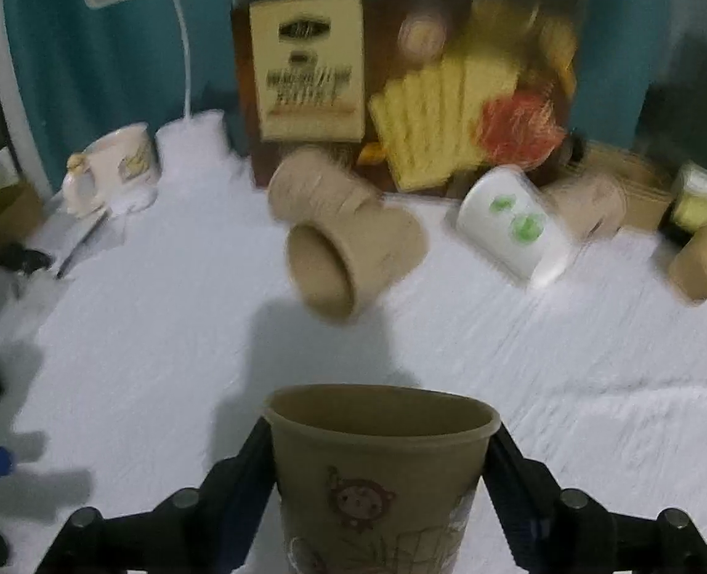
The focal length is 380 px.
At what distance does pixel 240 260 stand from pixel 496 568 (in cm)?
29.5

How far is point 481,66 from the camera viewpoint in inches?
11.16

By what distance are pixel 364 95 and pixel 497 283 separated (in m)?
0.213

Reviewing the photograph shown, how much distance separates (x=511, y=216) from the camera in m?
0.265

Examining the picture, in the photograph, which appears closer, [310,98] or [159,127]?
[310,98]

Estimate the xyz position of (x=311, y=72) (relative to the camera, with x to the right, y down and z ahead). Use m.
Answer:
(-0.042, -0.208, 0.322)

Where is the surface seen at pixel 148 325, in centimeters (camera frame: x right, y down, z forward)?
(-16.2, 2.7, 26.6)

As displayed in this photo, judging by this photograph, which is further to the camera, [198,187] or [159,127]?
[159,127]

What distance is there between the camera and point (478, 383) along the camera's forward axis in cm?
21.7

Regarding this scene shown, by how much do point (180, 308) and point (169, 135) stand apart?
0.270 m

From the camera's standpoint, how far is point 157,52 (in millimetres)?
410

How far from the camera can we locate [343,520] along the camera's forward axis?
0.246 feet

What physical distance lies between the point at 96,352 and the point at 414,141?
34.0 cm

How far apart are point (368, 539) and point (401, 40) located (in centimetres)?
35.2

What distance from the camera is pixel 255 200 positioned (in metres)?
0.400

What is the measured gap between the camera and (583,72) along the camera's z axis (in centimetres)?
32.9

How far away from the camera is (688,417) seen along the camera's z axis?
0.568 feet

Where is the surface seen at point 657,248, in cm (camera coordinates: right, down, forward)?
(33.5, -5.3, 31.9)

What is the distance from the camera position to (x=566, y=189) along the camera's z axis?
0.294 metres

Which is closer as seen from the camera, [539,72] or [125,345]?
[125,345]

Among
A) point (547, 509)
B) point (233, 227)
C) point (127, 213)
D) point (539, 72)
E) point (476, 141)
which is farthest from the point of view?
point (127, 213)

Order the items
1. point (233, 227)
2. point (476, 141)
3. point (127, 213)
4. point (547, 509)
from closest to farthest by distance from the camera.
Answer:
point (547, 509) < point (476, 141) < point (233, 227) < point (127, 213)

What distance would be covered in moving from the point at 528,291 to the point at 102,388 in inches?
13.03
